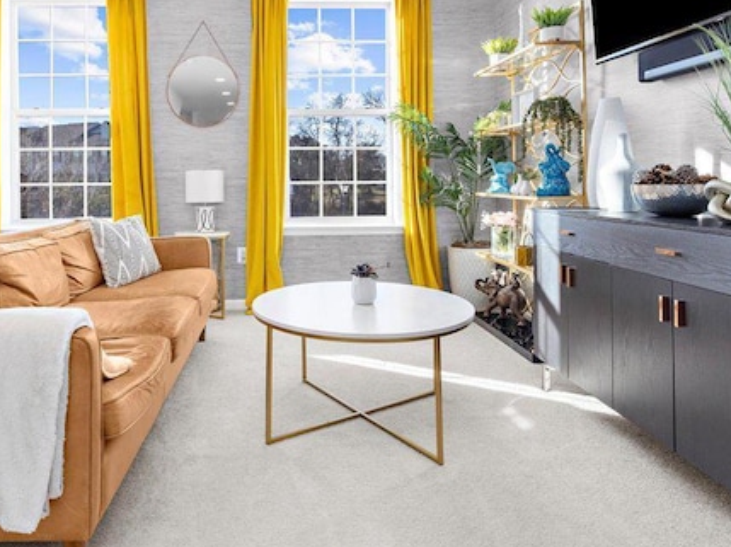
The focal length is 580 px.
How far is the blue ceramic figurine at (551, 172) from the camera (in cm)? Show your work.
Edge pixels: (553, 143), (553, 196)
Real size ~ 30.1 cm
Size in pixels = 196 - 143 = 53 px
Distance from the camera = focal length * real size / size in pixels = 580 * 30.1 / 53 = 329.4 cm
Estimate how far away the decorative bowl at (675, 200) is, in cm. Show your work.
Edge pixels: (634, 200), (708, 200)
Real size ~ 25.5 cm
Size in pixels = 708 - 634 = 74 px
Distance from the camera = focal length * real size / size in pixels = 580 * 25.5 / 74 = 199.9 cm
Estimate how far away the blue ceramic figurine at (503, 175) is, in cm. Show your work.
Edge pixels: (501, 161), (501, 193)
Real size ~ 21.7 cm
Size in pixels = 193 - 161 = 32 px
Distance from the camera = focal length * real size / size in pixels = 580 * 21.7 / 32 = 393.3 cm
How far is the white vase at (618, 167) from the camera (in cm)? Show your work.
Edge pixels: (620, 132), (619, 213)
Real size ~ 34.8 cm
Size in pixels = sqrt((620 - 619)**2 + (213 - 132)**2) = 81 px
Distance from the camera = focal length * real size / size in pixels = 580 * 34.8 / 81 = 249.2 cm
